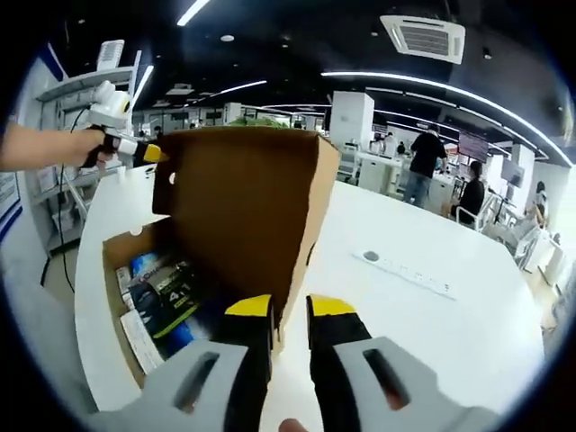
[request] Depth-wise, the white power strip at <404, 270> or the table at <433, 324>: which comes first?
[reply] Comparing how far the white power strip at <404, 270> and the table at <433, 324> are from the camera, the nearer is the table.
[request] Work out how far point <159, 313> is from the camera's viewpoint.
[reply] The distance from the camera to point <159, 313> is 6.4 inches.
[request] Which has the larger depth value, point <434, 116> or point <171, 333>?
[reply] Comparing point <171, 333> and point <434, 116>, the more distant object is point <434, 116>.
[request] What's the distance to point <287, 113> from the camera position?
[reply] The distance between the lens and point <287, 113> is 226.6 inches.
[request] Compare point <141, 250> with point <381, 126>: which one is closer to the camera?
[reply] Looking at point <141, 250> and point <381, 126>, what sits nearer the lens is point <141, 250>.
